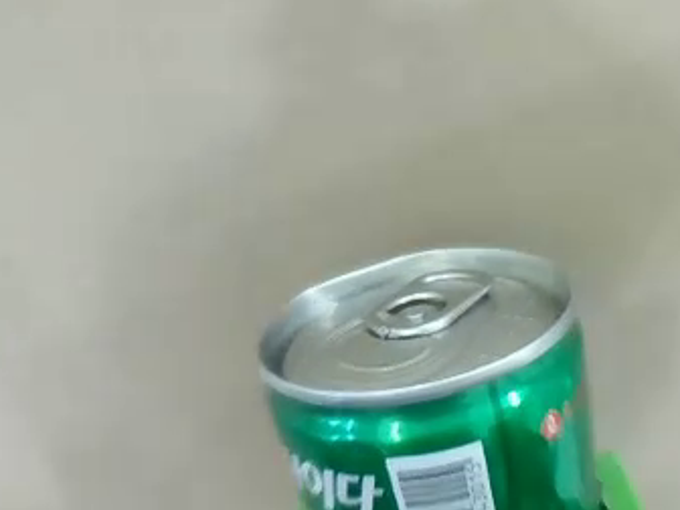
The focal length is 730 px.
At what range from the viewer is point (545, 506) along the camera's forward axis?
0.100 meters

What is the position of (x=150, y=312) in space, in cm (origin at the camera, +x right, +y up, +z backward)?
(-4.5, -1.3, -17.0)

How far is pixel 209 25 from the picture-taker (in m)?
0.146

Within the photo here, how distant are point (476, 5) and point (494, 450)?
0.095m

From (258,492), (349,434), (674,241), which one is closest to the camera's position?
(349,434)

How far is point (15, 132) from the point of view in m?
0.152

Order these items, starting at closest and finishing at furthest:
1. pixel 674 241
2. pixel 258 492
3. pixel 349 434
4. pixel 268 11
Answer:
pixel 349 434, pixel 268 11, pixel 674 241, pixel 258 492

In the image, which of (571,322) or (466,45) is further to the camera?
(466,45)

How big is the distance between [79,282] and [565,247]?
0.376 feet

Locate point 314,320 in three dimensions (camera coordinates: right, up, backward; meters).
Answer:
(-0.004, -0.011, -0.121)

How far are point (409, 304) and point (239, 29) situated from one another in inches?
2.74

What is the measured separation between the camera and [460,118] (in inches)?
6.14

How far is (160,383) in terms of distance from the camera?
0.580 ft

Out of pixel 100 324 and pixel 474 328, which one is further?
pixel 100 324

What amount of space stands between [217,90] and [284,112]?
15mm

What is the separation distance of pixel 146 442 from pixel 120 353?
0.026m

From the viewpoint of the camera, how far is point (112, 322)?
17.0cm

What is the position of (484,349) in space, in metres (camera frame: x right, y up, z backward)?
(0.020, -0.013, -0.099)

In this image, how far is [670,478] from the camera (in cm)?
19.7

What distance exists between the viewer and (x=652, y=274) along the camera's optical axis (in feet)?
0.563

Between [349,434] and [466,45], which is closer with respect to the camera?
[349,434]

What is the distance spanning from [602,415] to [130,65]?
0.147 meters

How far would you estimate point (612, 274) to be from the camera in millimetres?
171
